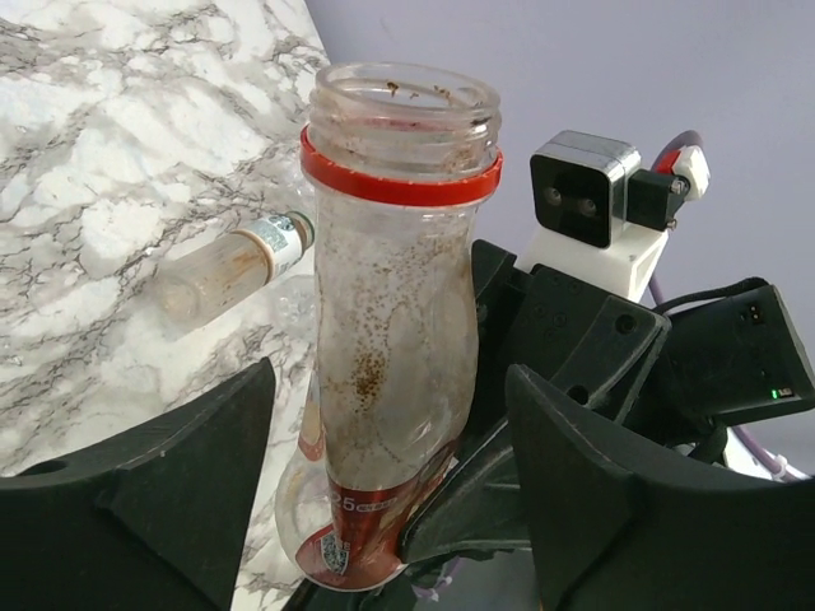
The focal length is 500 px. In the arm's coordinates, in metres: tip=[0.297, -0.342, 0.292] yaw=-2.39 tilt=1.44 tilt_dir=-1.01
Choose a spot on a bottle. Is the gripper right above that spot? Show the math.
Bottle: at (205, 283)
Spot straight below the gripper: (389, 374)
Gap right in the image ≈ 0.063 m, ignoring height (the point only appears left of the landing spot because of the viewpoint)
Gap up in the image ≈ 0.135 m
Image right, in the arm's axes = (cos(yaw), sin(yaw)) = (cos(-2.39), sin(-2.39)) = (-0.731, -0.683)
Image up, in the arm's axes = (-sin(yaw), cos(yaw)) = (0.683, -0.731)
Move = gap right * image right + gap up * image up = 0.063 * (-0.731, -0.683) + 0.135 * (0.683, -0.731) = (0.046, -0.142) m
New position = tip + move = (0.297, -0.342) + (0.046, -0.142) = (0.343, -0.484) m
Distance to move = sqrt(0.046^2 + (-0.142)^2) = 0.149 m
Lined up (within 0.02 m)? 0.149 >= 0.02, so no
